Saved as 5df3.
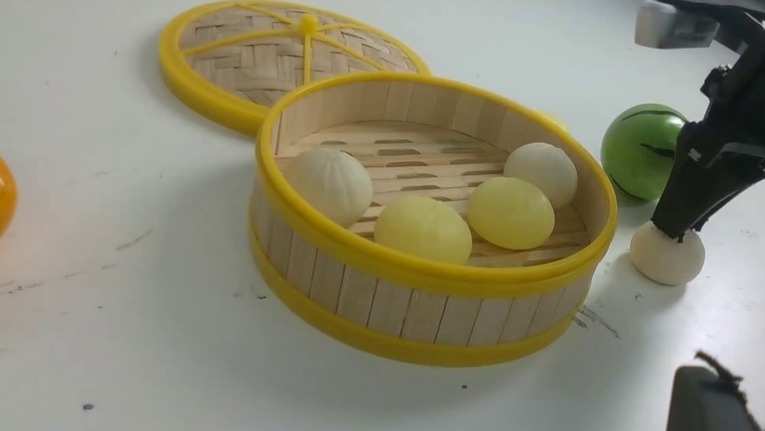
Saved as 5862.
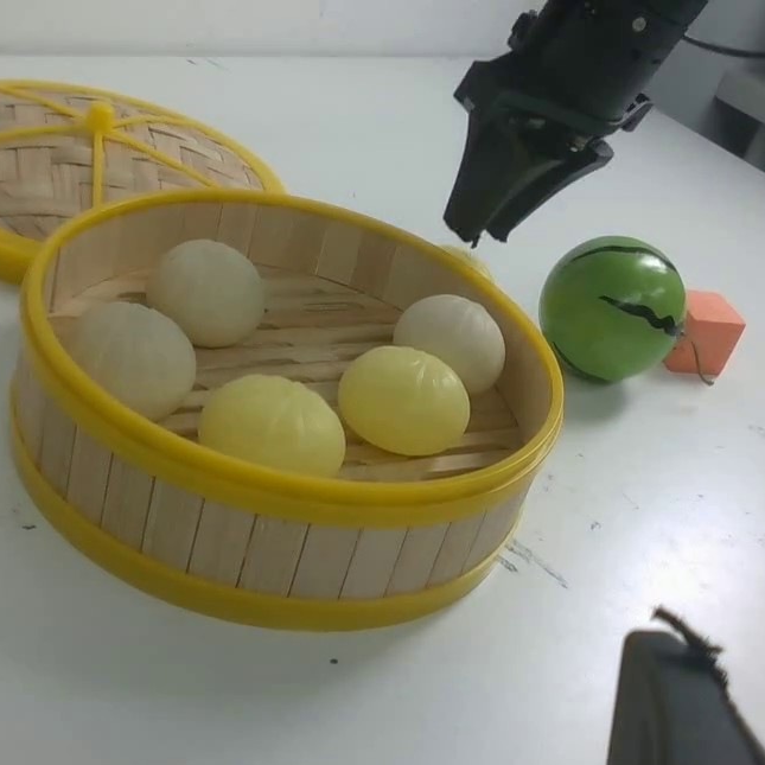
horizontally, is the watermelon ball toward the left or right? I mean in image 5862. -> right
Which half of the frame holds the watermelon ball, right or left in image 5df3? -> right
